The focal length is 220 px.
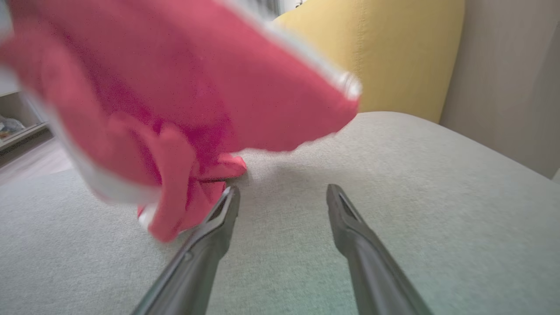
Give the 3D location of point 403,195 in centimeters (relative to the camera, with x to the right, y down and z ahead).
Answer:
(13.6, 2.2, 23.7)

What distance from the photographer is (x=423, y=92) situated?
1.952 ft

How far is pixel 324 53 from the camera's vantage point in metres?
0.710

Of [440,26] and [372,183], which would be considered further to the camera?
[440,26]

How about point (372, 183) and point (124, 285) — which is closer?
point (124, 285)

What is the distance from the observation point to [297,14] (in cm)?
102.4

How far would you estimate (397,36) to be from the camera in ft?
1.676

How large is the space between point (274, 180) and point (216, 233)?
0.201 metres

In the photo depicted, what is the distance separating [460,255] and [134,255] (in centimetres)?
29.7

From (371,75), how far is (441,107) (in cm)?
26.6

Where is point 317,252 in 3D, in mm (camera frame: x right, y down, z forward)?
(33, 69, 192)

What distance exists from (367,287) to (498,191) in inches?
10.83

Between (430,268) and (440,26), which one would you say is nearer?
(430,268)

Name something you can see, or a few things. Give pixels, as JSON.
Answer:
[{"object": "garment", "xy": [183, 88]}]

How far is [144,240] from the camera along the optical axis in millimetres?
220

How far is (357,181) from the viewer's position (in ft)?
0.865

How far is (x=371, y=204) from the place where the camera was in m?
0.230

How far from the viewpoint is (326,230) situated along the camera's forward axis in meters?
0.209
